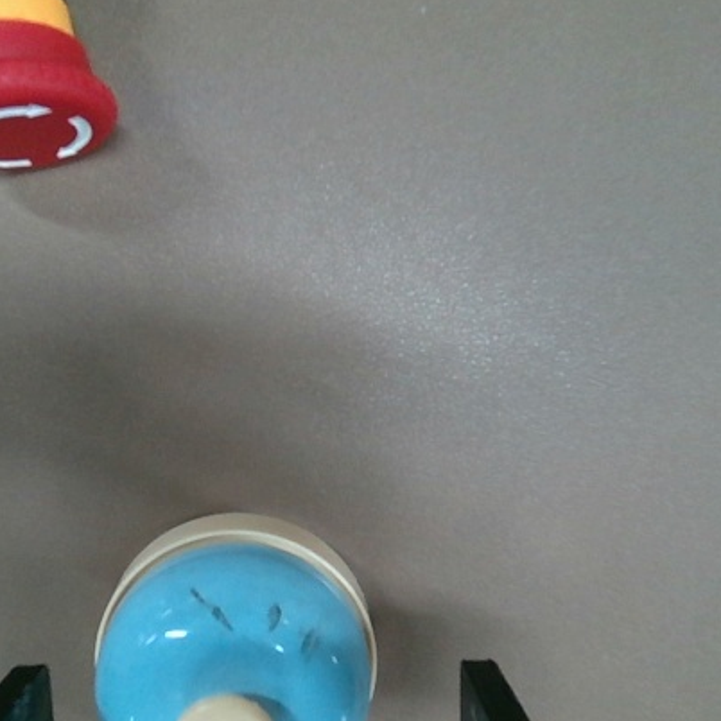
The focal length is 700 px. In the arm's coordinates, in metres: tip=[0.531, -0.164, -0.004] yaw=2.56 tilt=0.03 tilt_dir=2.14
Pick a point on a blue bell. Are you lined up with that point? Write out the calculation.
Blue bell: at (235, 689)
Spot straight below the gripper: (256, 675)
Gap right in the image: about -0.002 m
Gap up in the image: about 0.014 m (measured parallel to the ground, though from here the point appears below the landing spot)
Image right, in the arm's axes = (cos(yaw), sin(yaw)) = (cos(2.56), sin(2.56)) = (-0.836, 0.549)
Image up, in the arm's axes = (-sin(yaw), cos(yaw)) = (-0.549, -0.836)
Move = gap right * image right + gap up * image up = -0.002 * (-0.836, 0.549) + 0.014 * (-0.549, -0.836) = (-0.006, -0.013) m
New position = tip + move = (0.531, -0.164) + (-0.006, -0.013) = (0.525, -0.177) m
Distance to move = sqrt((-0.006)^2 + (-0.013)^2) = 0.014 m
Lined up (within 0.02 m)? 0.014 < 0.02, so yes
